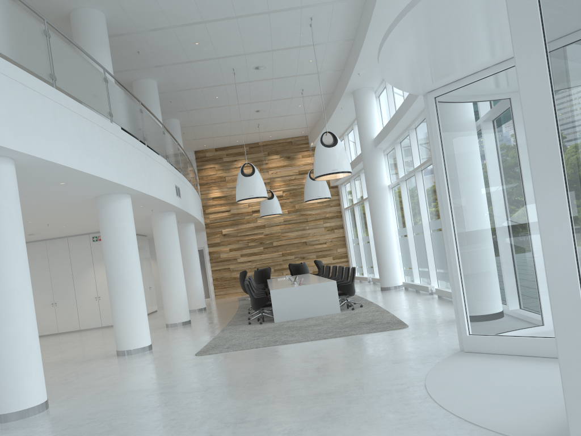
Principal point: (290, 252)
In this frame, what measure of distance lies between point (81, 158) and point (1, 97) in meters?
1.78

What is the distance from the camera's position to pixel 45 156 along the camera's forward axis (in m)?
6.47

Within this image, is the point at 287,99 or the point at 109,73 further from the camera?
the point at 287,99

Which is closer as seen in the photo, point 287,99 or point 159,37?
point 159,37

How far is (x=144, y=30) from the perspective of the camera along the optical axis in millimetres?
10843

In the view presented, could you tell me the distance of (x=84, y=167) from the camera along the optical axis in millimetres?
7508

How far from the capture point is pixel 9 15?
6.21 meters

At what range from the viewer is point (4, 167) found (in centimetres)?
601

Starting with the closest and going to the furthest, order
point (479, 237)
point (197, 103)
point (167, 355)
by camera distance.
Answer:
point (479, 237) → point (167, 355) → point (197, 103)

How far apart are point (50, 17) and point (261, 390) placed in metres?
8.62

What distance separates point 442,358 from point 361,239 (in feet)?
49.3

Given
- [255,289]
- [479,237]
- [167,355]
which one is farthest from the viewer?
[255,289]

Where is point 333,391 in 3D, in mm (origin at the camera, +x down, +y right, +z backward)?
(1412, 443, -5131)

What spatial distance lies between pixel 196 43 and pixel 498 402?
10.6 metres

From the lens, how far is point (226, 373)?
6.70 meters

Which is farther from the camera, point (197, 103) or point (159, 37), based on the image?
point (197, 103)

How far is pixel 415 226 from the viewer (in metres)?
14.1

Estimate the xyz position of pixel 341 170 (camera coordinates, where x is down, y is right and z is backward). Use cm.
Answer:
(-181, 113, -1110)

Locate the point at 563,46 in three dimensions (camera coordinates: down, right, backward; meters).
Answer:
(-1.18, 1.57, -2.89)

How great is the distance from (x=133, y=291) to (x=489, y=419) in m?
7.44

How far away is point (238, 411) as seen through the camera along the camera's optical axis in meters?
4.90

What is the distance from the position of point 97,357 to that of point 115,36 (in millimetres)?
6832

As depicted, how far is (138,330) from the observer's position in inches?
380
